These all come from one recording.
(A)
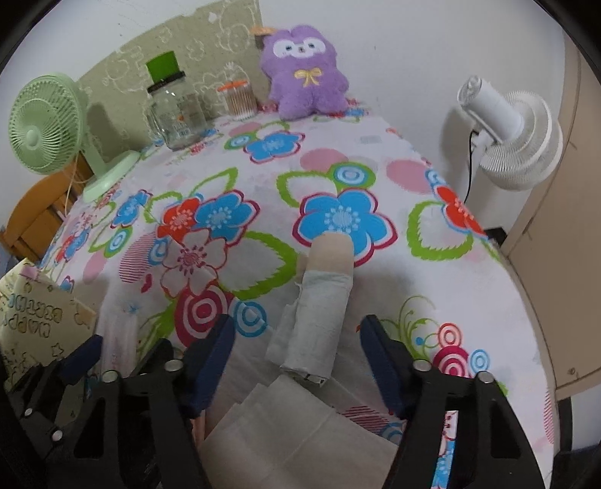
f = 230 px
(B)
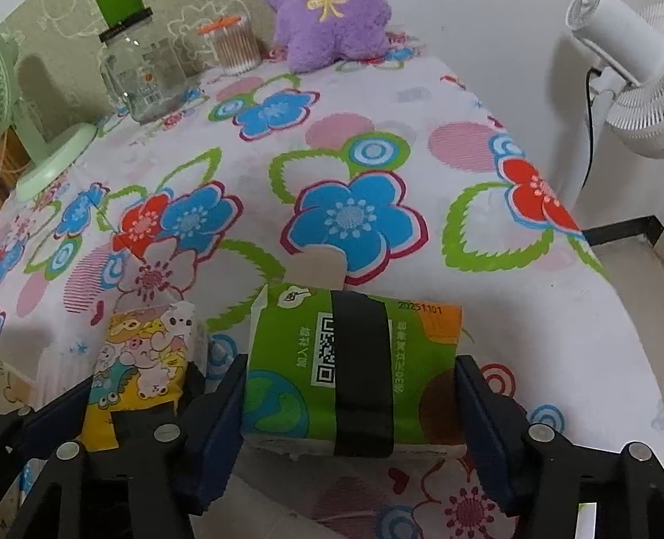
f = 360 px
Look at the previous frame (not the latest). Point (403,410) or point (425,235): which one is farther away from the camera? point (425,235)
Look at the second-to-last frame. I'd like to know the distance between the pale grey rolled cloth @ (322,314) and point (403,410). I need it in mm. It's about 70 mm.
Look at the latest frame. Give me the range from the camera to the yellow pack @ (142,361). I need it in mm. The yellow pack @ (142,361) sits about 131 mm away.
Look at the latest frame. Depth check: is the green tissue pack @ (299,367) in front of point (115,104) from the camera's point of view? yes
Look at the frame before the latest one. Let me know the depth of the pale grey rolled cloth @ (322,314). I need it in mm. That's 120 mm.
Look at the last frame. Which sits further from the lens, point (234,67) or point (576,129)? I think point (576,129).
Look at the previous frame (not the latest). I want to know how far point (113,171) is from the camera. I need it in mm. Depth: 351 mm.
